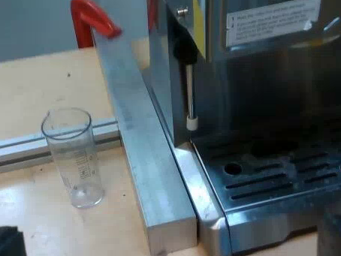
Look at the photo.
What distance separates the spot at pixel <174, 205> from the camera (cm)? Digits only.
45.9
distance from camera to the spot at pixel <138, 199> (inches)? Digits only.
18.6
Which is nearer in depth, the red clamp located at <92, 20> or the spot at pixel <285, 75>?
spot at pixel <285, 75>
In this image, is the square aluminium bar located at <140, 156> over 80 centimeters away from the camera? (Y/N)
N.
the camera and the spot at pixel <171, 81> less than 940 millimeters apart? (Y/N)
Y.
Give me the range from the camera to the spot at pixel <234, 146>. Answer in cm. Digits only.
51.3
